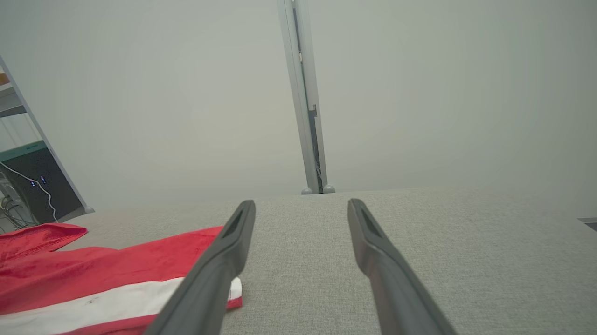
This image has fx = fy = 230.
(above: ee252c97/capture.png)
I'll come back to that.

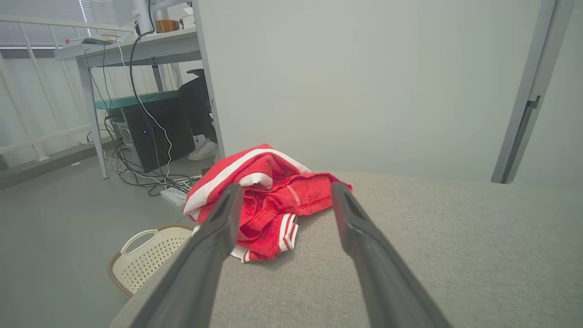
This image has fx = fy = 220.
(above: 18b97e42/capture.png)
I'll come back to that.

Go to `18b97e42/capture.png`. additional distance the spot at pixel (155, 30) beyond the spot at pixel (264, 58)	16.9 cm
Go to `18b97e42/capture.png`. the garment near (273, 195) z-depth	32.1 cm
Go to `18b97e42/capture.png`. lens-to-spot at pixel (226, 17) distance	73.8 cm
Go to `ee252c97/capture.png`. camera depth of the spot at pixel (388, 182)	72.2 cm
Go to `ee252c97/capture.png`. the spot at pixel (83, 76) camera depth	71.3 cm
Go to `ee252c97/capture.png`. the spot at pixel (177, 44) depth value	63.3 cm
